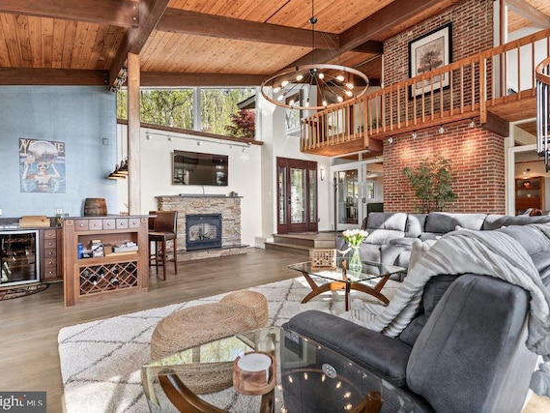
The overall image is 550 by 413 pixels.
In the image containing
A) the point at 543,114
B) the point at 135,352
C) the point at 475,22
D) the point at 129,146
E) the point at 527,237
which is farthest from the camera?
the point at 475,22

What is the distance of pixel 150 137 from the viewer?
6.68 meters

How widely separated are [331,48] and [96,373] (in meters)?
6.39

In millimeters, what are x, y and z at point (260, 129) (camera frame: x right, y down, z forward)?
(-382, -2118, 8659)

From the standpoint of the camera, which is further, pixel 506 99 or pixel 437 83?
pixel 437 83

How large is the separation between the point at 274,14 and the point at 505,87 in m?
3.98

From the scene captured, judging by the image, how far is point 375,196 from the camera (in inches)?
352

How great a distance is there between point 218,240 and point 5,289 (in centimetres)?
378

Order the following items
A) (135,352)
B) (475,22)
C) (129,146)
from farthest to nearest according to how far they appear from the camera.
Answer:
(475,22)
(129,146)
(135,352)

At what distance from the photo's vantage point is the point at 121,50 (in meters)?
4.93

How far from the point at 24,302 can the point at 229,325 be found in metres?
3.30

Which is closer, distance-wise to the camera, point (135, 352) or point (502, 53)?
point (135, 352)

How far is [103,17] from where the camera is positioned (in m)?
3.98

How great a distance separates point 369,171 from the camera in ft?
29.1

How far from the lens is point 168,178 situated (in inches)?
273

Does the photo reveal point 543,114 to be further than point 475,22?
No

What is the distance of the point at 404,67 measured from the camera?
6.94 meters

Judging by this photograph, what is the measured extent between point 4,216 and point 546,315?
6227 mm

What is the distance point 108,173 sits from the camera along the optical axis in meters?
5.78

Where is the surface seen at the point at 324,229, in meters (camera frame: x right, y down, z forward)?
(1.52, 0.71, 9.60)

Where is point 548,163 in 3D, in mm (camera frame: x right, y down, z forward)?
(2875, -447, 3183)

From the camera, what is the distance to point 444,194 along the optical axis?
5.84 metres

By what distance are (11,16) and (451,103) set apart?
6440 millimetres
